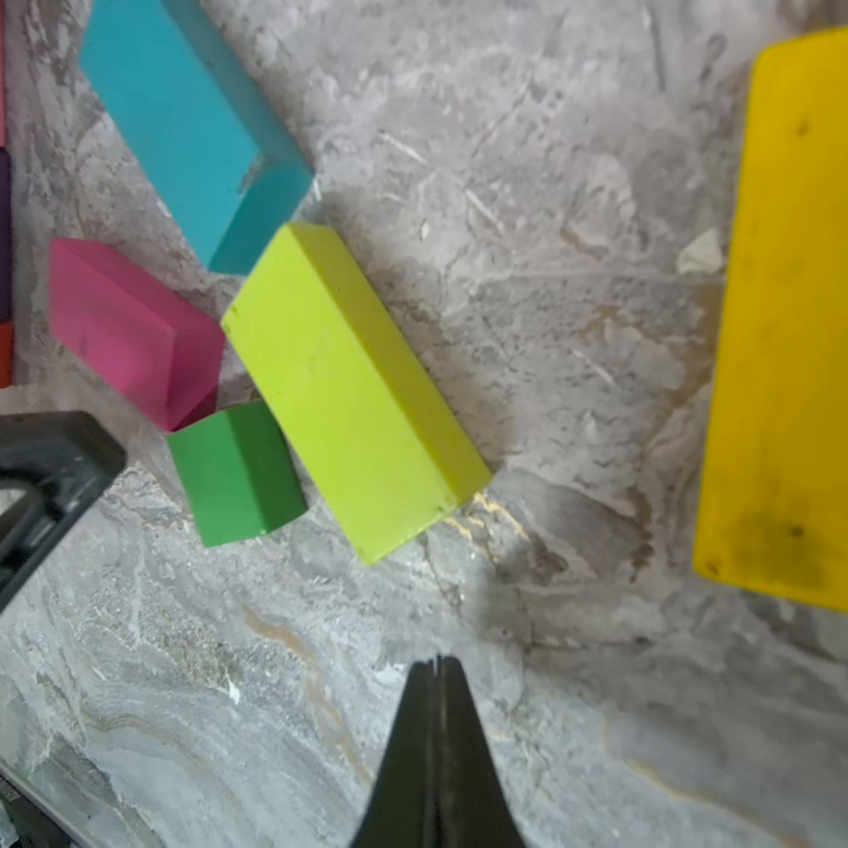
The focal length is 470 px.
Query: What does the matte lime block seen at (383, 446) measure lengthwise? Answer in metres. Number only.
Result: 0.060
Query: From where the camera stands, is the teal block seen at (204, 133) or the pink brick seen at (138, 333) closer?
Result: teal block
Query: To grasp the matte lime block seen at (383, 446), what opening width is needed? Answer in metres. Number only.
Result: 0.032
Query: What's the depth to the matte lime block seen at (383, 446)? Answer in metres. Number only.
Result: 0.090
